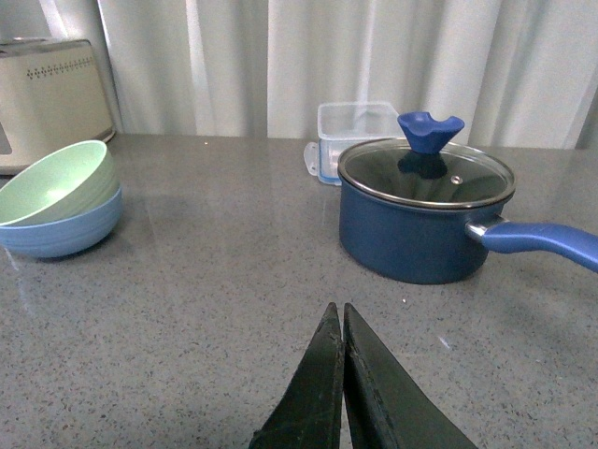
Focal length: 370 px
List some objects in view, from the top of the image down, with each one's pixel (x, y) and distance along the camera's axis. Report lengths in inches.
- beige toaster: [52, 95], 21.9 in
- clear plastic container: [341, 126], 27.3 in
- light green bowl: [73, 180], 16.6 in
- blue pot with lid: [422, 208], 11.4 in
- light blue bowl: [63, 238], 13.4 in

